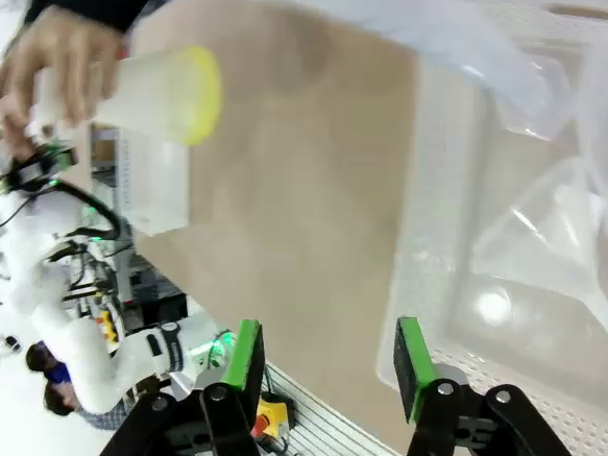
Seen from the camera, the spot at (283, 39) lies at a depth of 427 mm.
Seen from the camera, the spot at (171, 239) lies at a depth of 752 mm.
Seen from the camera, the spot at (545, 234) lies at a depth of 246 mm.
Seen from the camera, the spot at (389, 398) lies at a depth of 373 mm.
